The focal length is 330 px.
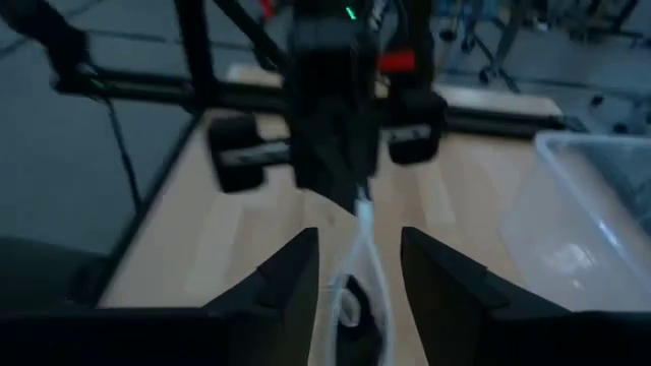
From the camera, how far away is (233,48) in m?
2.320

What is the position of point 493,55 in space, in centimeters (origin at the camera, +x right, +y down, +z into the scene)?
(138.8, -108.4, 274.8)

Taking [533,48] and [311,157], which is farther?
[533,48]

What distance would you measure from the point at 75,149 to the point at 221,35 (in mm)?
1376

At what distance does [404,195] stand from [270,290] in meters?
0.455

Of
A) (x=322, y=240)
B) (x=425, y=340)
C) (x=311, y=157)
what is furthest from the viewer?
(x=322, y=240)

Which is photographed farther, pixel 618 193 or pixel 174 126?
pixel 174 126

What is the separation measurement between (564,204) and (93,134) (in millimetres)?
1905

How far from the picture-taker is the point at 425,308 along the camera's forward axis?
8.4cm

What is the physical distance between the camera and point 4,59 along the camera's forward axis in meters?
2.010

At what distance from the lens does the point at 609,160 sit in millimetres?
413

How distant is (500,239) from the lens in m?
0.460

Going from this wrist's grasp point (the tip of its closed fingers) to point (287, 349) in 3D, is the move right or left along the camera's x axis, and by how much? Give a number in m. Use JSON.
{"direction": "left", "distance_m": 0.018}

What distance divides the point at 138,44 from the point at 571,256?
9.300 feet

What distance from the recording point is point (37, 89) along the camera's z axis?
5.969 feet

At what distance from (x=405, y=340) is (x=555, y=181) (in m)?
0.237

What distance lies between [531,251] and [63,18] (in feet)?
2.549

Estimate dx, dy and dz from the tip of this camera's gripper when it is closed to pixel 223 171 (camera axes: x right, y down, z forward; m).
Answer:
(-0.089, -0.029, 0.140)

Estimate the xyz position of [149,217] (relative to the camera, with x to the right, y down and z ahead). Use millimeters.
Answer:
(-233, 42, 428)

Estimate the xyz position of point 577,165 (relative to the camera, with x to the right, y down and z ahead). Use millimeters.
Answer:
(311, -25, 409)

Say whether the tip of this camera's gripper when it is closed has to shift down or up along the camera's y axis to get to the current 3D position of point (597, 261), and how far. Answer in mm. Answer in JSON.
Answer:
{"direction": "down", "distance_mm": 54}

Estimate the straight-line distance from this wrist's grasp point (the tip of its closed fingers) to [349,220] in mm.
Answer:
352

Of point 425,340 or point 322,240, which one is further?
point 322,240

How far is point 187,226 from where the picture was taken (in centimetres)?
42.4

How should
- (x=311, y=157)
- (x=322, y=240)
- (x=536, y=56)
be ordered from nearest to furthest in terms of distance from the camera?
(x=311, y=157)
(x=322, y=240)
(x=536, y=56)

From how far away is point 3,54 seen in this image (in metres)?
2.047

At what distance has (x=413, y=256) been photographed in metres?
0.092
